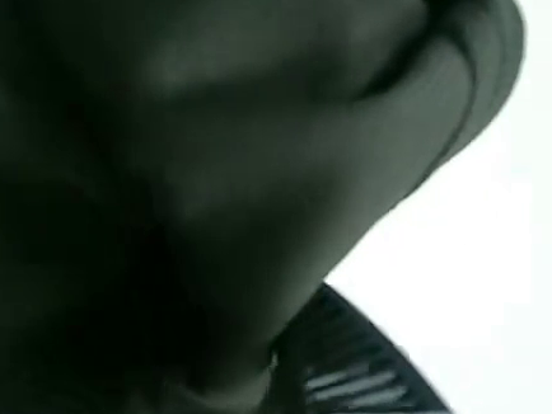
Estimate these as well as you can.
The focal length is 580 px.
### Depth to the spot at (111, 357), please.
Approx. 9.5 cm.

### which is deeper the spot at (298, 305) or the spot at (541, 330)
The spot at (541, 330).

### In this picture, how far from the camera is the spot at (398, 266)?
Approx. 21.8 cm.

### depth check: the spot at (480, 390) beyond the spot at (136, 307)?
Yes.

